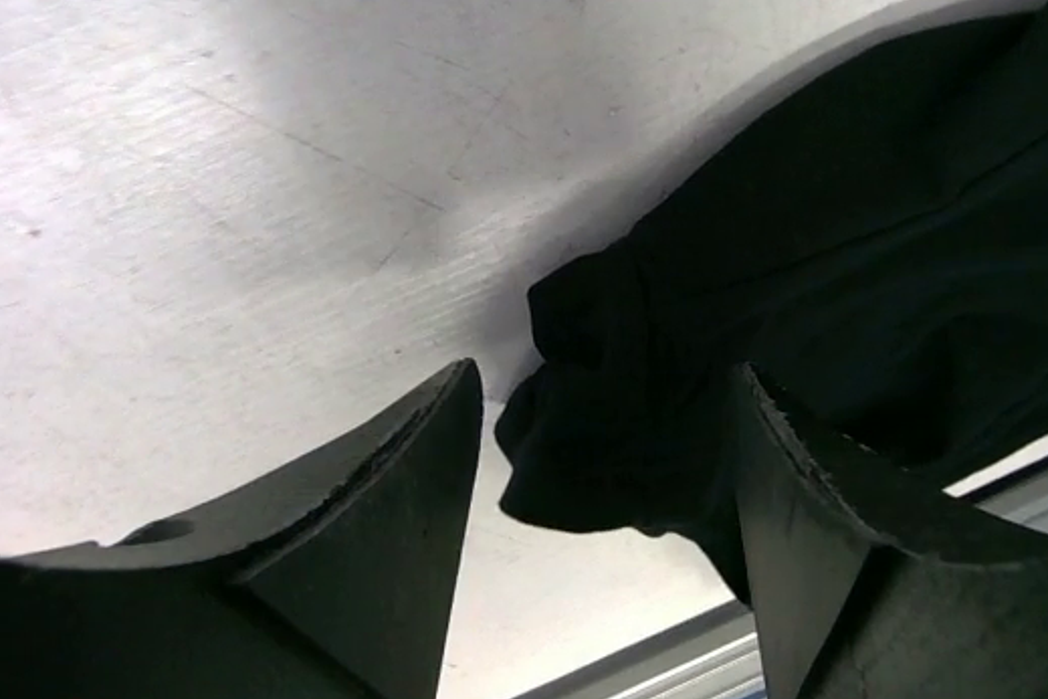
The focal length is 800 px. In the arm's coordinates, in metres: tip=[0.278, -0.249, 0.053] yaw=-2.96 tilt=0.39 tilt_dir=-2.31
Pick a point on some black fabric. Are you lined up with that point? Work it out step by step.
Black fabric: at (964, 245)
Going straight down, the gripper lands at: (567, 276)
Error right in the image ≈ 0.095 m
Error up in the image ≈ -0.004 m
Image right, in the arm's axes = (cos(yaw), sin(yaw)) = (cos(-2.96), sin(-2.96)) = (-0.984, -0.181)
Image up, in the arm's axes = (-sin(yaw), cos(yaw)) = (0.181, -0.984)
Move = error right × image right + error up × image up = 0.095 × (-0.984, -0.181) + (-0.004) × (0.181, -0.984) = (-0.094, -0.013) m
Target = tip + move = (0.278, -0.249) + (-0.094, -0.013) = (0.184, -0.262) m
Length of the move = √((-0.094)² + (-0.013)²) = 0.095 m
Lined up (within 0.02 m)? 0.095 ≥ 0.02, so no
